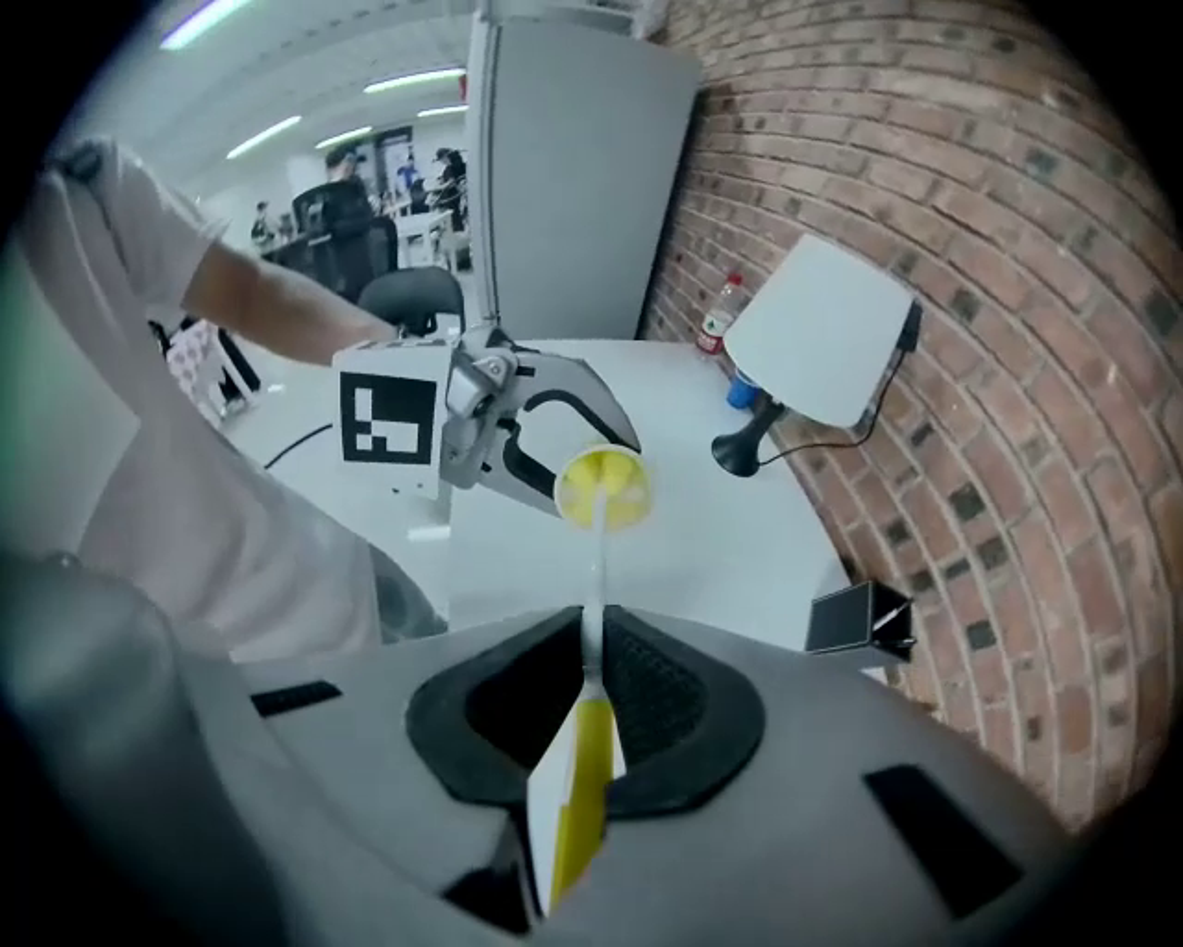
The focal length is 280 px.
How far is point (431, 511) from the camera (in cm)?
114.1
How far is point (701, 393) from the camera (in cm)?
57.7
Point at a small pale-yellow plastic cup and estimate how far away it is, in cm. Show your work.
Location: (614, 468)
Opposite edges: (555, 487), (649, 487)
Size in pixels = 649 - 555 = 94 px
Actual size ≈ 6.7 cm
Distance = focal length * actual size / size in pixels = 280 * 6.7 / 94 = 20.0 cm
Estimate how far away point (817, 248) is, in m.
0.194
